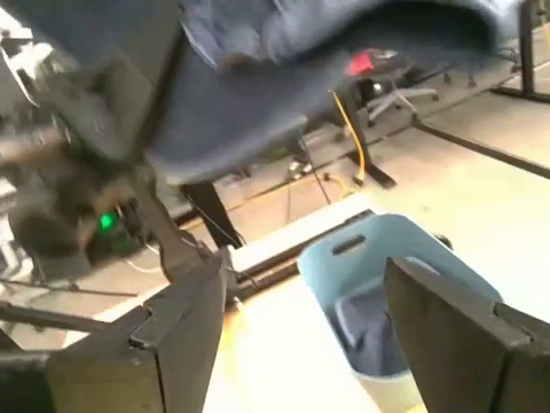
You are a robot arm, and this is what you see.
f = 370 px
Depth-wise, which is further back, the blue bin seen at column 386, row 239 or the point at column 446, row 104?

the point at column 446, row 104

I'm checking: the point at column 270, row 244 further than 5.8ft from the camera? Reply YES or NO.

NO

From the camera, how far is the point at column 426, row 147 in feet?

9.9ft

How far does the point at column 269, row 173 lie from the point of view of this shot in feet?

12.1ft

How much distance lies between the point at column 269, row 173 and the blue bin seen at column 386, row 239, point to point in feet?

10.2ft

